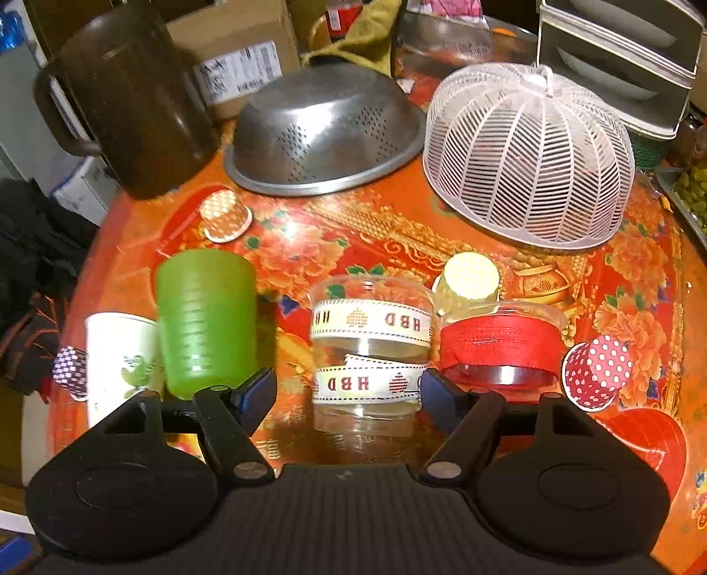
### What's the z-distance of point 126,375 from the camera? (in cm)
Its depth is about 16.5cm.

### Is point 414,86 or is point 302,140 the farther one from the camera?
Point 414,86 is farther.

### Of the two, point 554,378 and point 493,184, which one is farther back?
Point 493,184 sits farther back.

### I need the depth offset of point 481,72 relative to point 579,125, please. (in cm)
It's 5.2cm deeper.

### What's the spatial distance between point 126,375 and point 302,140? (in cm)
Just about 25.4cm.

